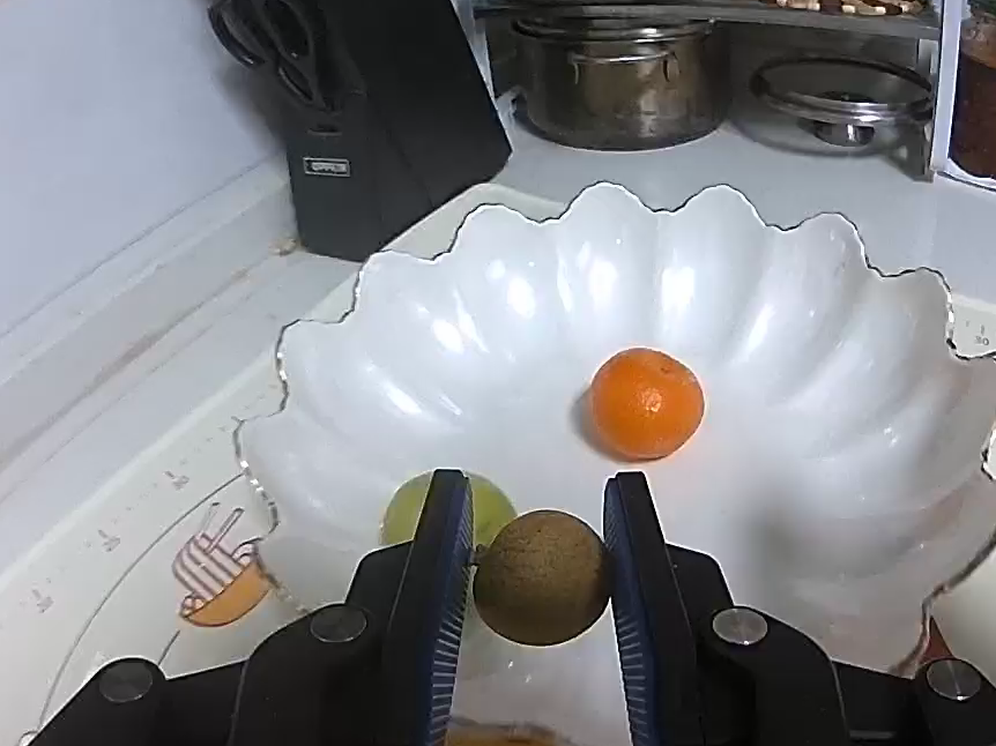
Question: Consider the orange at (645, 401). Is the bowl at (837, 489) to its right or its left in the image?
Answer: Right.

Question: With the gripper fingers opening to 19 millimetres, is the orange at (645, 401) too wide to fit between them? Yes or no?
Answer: Yes.

